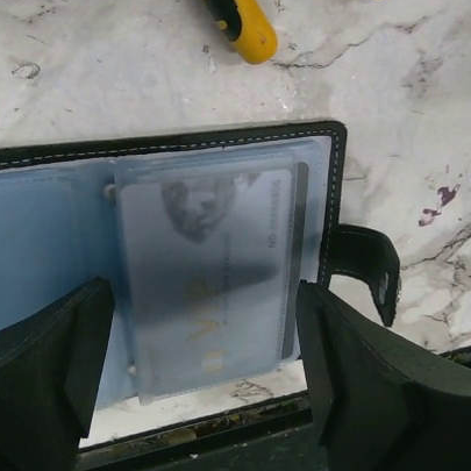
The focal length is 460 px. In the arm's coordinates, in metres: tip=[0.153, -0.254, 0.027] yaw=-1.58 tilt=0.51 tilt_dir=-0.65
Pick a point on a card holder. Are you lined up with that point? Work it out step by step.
Card holder: pixel (198, 223)
Where the gripper would land: (197, 281)
Gap right in the image: about 0.001 m
Gap up in the image: about 0.022 m
Image right, in the arm's axes = (cos(yaw), sin(yaw)) = (cos(-1.58), sin(-1.58)) = (-0.009, -1.000)
Image up, in the arm's axes = (-sin(yaw), cos(yaw)) = (1.000, -0.009)
Move = gap right * image right + gap up * image up = 0.001 * (-0.009, -1.000) + 0.022 * (1.000, -0.009) = (0.022, -0.001) m
New position = tip + move = (0.153, -0.254) + (0.022, -0.001) = (0.175, -0.255) m
Distance to move = sqrt(0.022^2 + (-0.001)^2) = 0.022 m
Lined up (within 0.02 m)? 0.022 >= 0.02, so no
